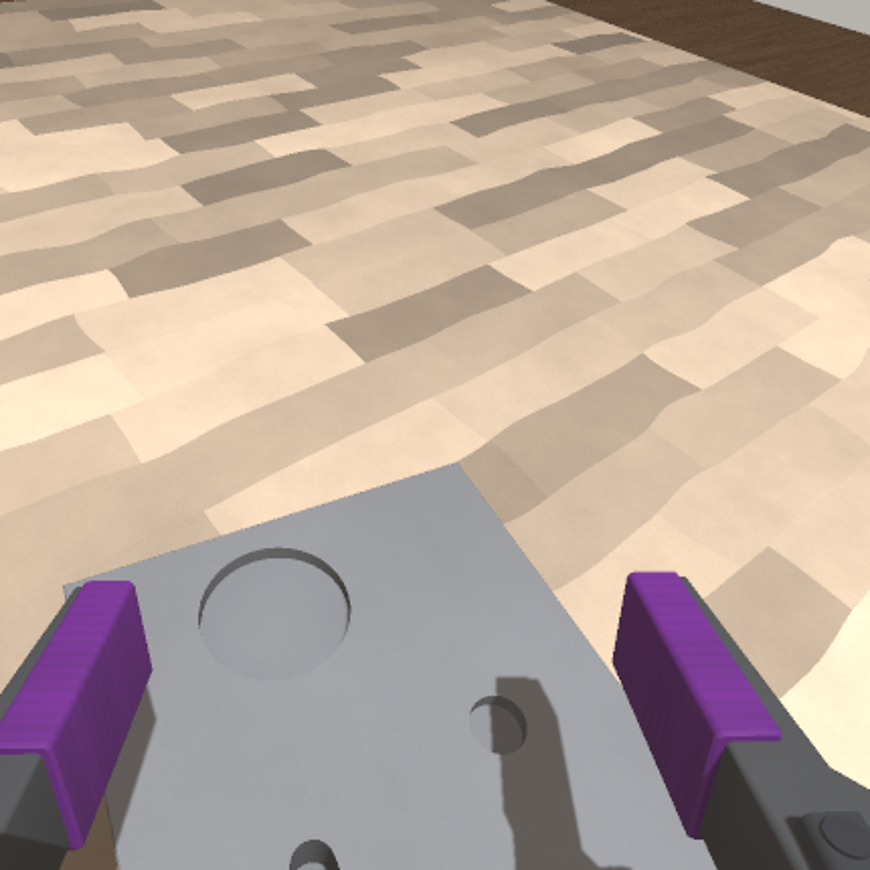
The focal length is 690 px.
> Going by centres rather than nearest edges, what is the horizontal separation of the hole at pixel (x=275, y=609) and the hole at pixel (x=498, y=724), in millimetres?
Approx. 63 millimeters
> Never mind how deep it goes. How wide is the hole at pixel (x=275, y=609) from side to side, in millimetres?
Approx. 40 millimeters
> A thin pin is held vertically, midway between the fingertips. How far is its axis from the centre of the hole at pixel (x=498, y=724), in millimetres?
Approx. 33 millimeters
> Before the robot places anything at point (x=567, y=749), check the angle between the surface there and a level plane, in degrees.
Approx. 0 deg
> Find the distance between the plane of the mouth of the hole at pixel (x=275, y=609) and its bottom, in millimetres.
Approx. 5 millimeters
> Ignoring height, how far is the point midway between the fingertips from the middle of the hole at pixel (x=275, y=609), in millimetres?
Approx. 41 millimeters
